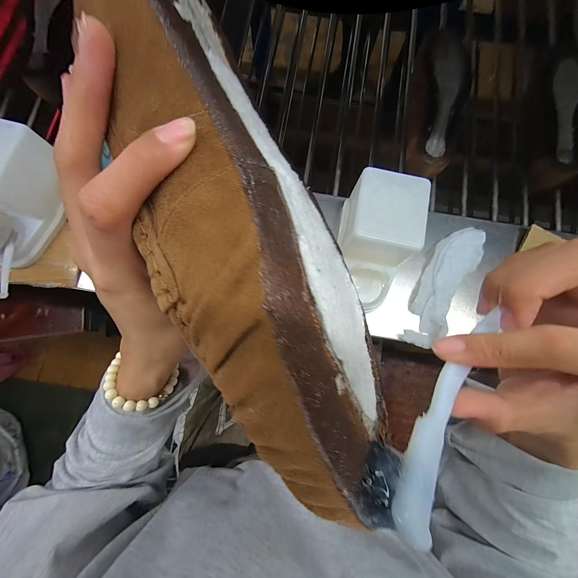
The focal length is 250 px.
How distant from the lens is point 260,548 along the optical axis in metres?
0.177

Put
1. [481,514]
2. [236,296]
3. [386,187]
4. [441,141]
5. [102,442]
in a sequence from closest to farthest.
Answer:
1. [236,296]
2. [102,442]
3. [481,514]
4. [386,187]
5. [441,141]

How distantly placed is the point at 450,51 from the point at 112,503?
31.41 inches

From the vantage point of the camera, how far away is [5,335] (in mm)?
621

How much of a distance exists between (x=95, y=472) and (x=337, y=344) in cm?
24.7

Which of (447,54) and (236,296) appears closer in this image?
(236,296)

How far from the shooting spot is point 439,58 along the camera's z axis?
46.4cm

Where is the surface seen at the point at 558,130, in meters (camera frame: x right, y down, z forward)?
(0.509, -0.299, 0.470)

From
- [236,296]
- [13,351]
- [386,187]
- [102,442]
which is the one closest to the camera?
[236,296]

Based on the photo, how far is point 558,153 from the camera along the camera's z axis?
475mm

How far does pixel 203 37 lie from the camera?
12.2 cm

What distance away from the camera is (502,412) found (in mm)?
112

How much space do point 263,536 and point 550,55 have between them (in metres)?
0.923

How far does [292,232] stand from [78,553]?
0.258m

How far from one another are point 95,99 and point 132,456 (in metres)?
0.256

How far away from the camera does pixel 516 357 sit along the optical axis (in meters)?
0.109

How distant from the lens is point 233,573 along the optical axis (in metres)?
0.158

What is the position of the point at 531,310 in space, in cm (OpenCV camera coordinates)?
(11.2, 1.0, 11.5)

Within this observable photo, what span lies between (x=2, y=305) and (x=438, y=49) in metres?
1.090

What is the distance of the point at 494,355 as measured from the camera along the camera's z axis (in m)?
0.113

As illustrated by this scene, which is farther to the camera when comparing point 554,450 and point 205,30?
point 554,450

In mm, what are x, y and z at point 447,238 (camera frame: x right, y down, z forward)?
(278, -88, 435)

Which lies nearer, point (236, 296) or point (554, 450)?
point (236, 296)
